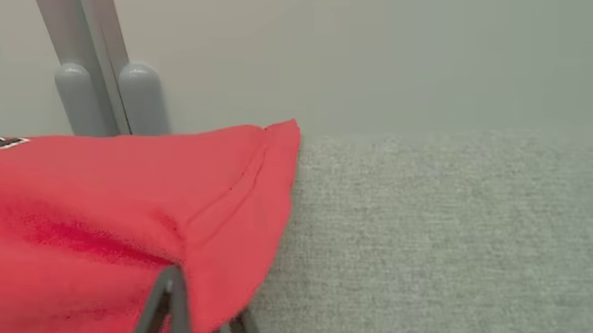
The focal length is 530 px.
1. What's the distance from my viewpoint to point (264, 67)?
[1] 132 millimeters
[2] 66 millimeters
[3] 262 millimeters
[4] 522 millimeters
4
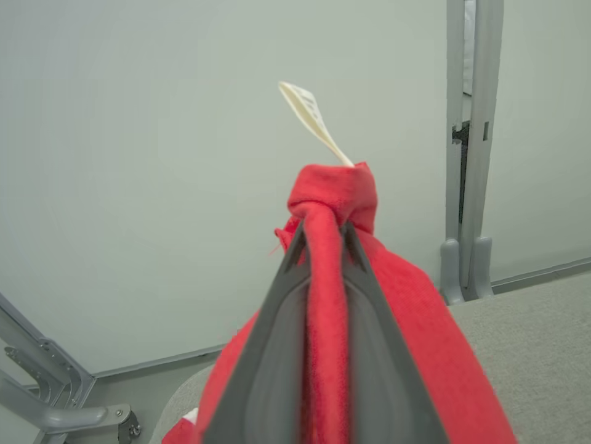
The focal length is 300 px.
2. What's the distance from my viewpoint to point (44, 197)?
[1] 3032 millimeters
[2] 981 millimeters
[3] 558 millimeters
[4] 1724 millimeters
3
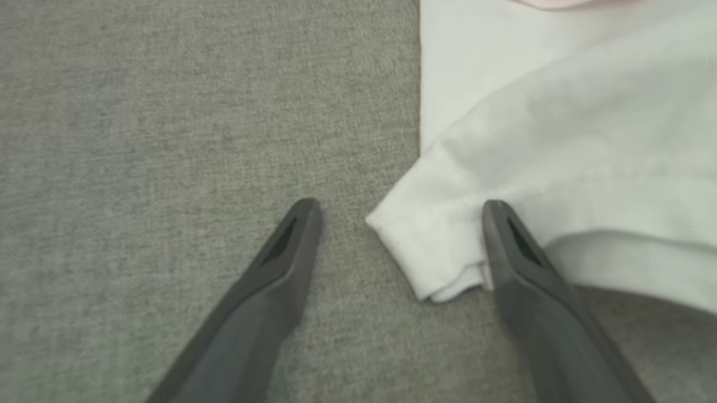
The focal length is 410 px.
3. What's the distance from my viewpoint to the white sleeve seen at (648, 154)?
[1] 155 millimeters
[2] 72 millimeters
2
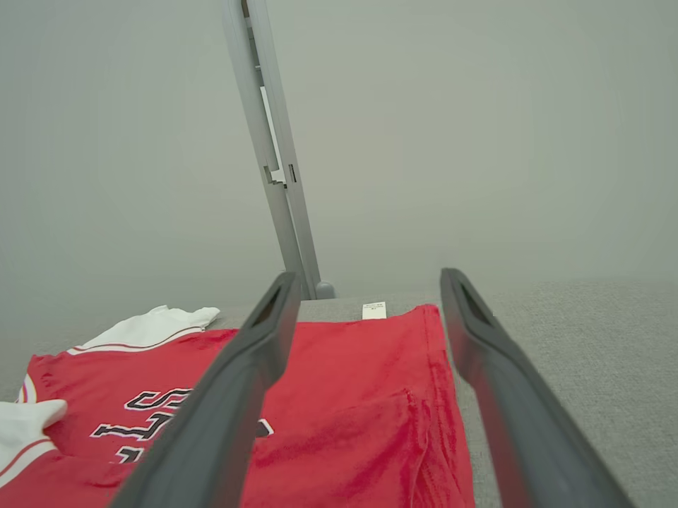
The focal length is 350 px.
4. What's the distance from my viewpoint to point (140, 257)?
[1] 3264 millimeters
[2] 822 millimeters
[3] 1638 millimeters
2
